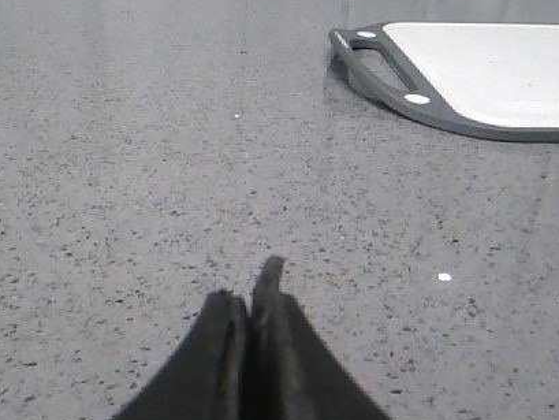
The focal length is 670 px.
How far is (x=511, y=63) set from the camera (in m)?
0.49

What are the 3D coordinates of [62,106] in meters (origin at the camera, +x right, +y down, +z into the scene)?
(-0.129, -0.062, 0.394)

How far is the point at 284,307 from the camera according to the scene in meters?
0.11

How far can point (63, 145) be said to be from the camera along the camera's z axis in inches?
13.57

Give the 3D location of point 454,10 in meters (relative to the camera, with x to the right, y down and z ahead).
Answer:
(0.175, -0.200, 0.673)

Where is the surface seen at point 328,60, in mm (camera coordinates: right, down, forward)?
(37, -112, 501)

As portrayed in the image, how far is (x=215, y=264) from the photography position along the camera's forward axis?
0.26 m

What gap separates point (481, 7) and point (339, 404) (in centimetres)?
68.2

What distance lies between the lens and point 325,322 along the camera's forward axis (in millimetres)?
233

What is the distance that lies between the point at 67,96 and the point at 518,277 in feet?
0.92

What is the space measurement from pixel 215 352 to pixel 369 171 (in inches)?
9.83

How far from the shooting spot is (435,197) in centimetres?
31.9

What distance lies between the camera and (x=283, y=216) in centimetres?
29.4

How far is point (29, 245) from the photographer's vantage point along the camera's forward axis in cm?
26.3

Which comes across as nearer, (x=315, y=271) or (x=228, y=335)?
(x=228, y=335)

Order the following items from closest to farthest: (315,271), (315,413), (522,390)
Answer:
(315,413) → (522,390) → (315,271)

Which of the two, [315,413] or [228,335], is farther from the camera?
[228,335]

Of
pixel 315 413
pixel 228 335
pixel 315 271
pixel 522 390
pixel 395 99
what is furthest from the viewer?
pixel 395 99

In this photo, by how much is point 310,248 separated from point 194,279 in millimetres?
51

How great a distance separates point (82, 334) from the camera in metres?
0.22

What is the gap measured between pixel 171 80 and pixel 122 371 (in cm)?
27.4

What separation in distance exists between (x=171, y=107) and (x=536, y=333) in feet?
0.81

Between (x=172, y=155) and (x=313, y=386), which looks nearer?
(x=313, y=386)
